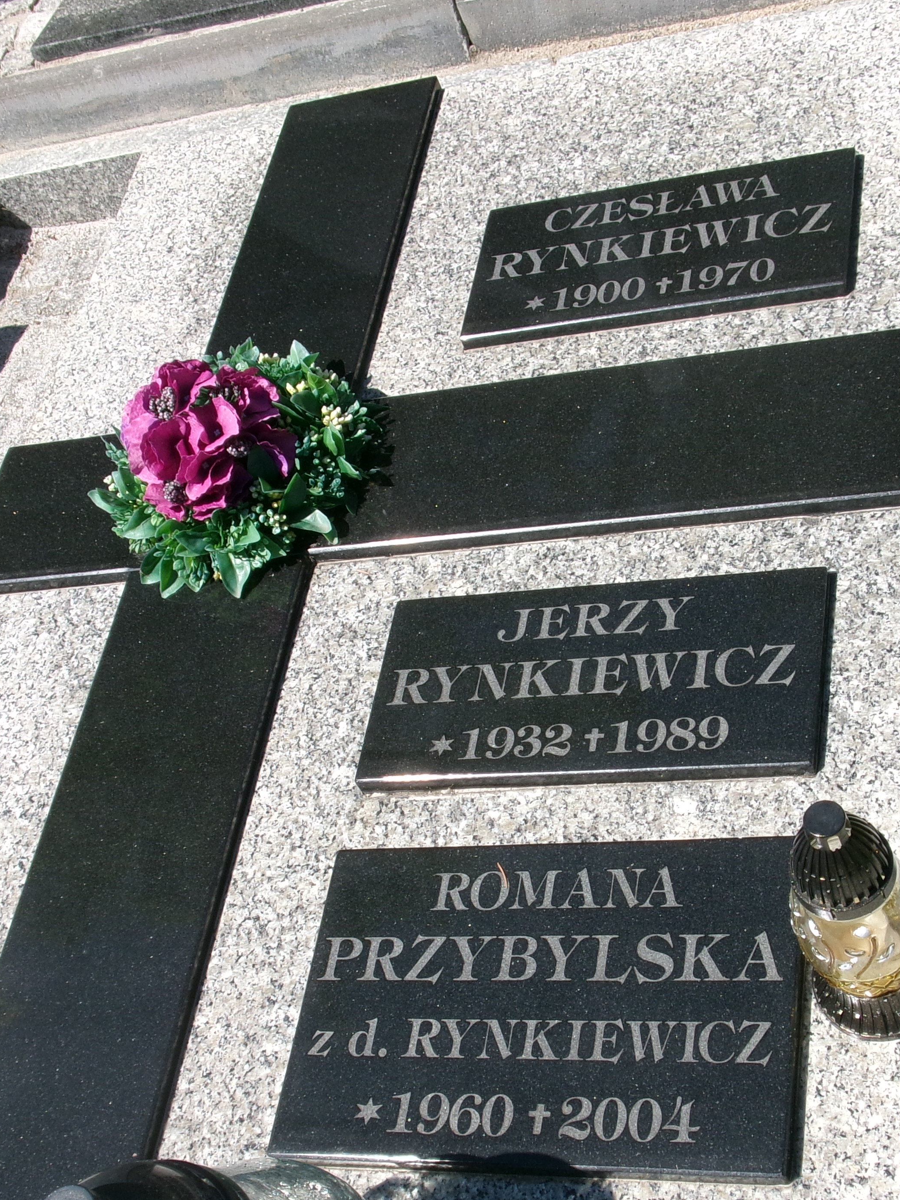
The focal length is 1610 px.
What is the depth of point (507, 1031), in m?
1.210
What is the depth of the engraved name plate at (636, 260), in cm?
163.1
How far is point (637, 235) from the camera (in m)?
1.621
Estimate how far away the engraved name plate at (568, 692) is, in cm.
136.5
